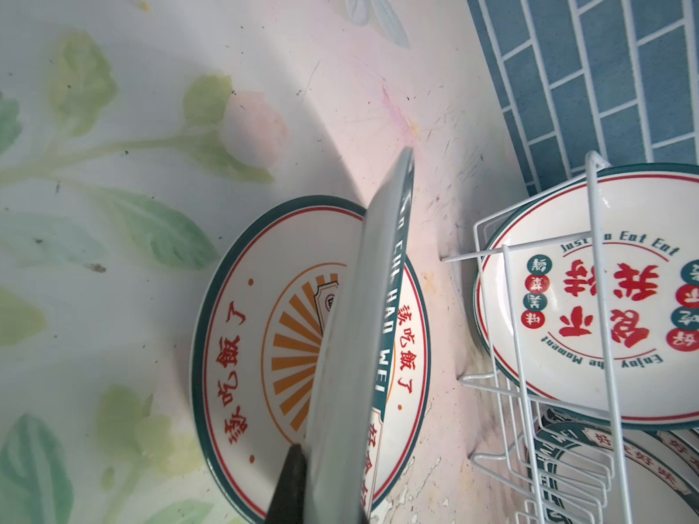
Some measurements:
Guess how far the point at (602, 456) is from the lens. 33.3 cm.
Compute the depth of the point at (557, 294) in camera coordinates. 29.8 cm.
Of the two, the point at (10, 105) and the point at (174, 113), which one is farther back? The point at (174, 113).
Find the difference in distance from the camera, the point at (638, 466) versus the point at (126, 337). 21.8 cm.
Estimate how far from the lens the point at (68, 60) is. 11.4 cm.
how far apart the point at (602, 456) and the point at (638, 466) 3.2 cm.
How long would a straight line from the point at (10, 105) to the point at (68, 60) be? 2.9 cm.
